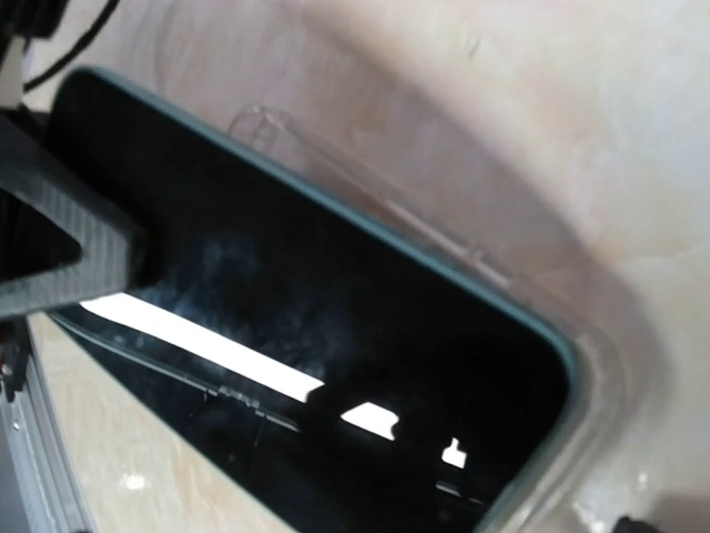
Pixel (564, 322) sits 0.109 meters from the camera.
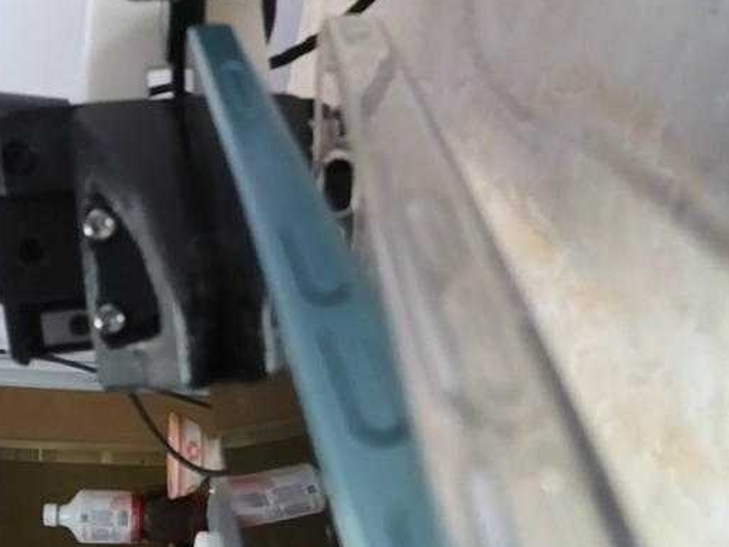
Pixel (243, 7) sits 0.179 meters from the camera.
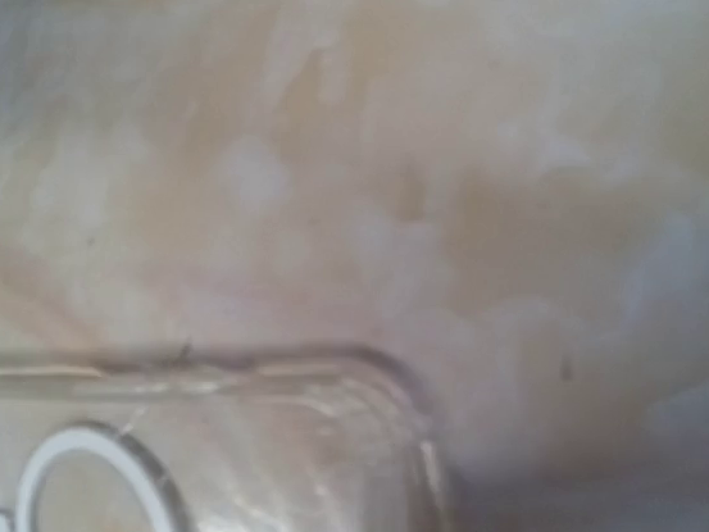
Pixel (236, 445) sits 0.123 meters from the camera.
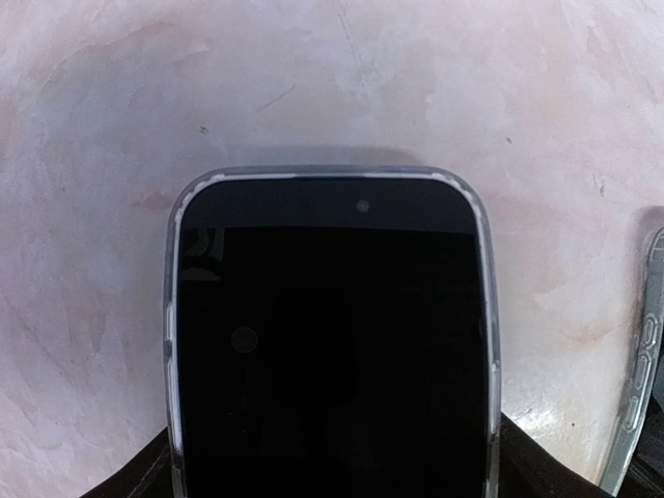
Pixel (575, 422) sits 0.094 meters from the camera.
